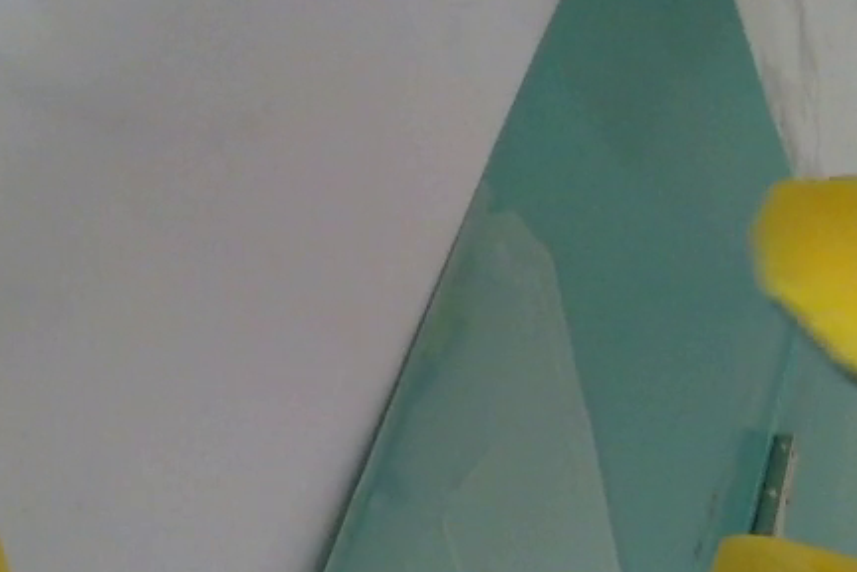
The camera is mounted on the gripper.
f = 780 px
Query: The flat teal-green paper folder at (671, 213) fixed: must the gripper move left to align with it? (yes/no)
Result: No
Query: Does a forward translation of 20 inches carry the gripper's fingertips past the point level with the flat teal-green paper folder at (671, 213)? (yes/no)
Result: Yes
